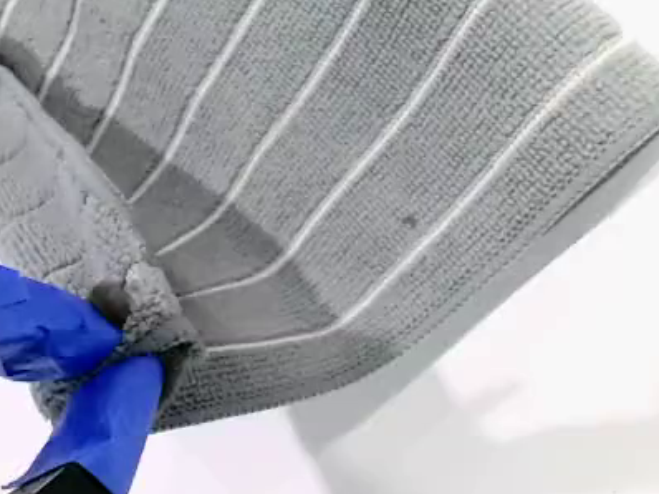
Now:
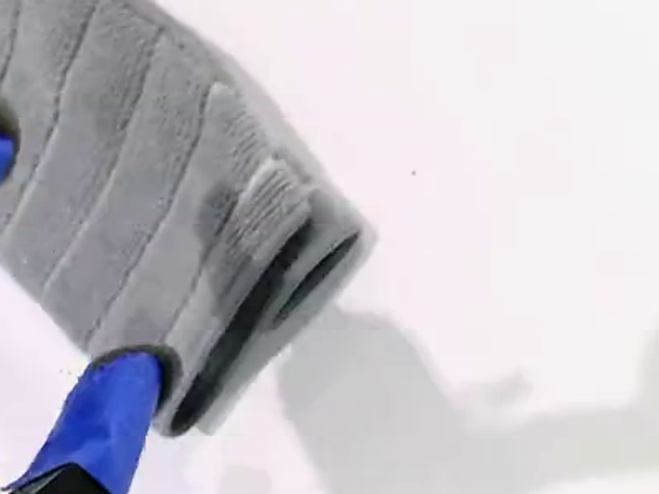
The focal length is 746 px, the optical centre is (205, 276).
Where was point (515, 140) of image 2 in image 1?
out of view
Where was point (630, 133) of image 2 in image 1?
out of view
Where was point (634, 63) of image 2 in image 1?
out of view
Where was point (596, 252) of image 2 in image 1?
out of view
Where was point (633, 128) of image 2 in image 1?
out of view
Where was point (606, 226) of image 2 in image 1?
out of view
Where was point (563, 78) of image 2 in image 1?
out of view
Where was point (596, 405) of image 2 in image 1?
out of view
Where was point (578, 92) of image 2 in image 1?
out of view
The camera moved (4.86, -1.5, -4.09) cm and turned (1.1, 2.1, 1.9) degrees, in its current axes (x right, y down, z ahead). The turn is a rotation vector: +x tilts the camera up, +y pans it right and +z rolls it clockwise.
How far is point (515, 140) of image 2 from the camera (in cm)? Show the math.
In image 1: out of view, so can't triangulate
Depth by eye ≈ 17.9 cm
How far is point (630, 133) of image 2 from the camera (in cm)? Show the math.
In image 1: out of view, so can't triangulate
Depth by eye ≈ 16.8 cm
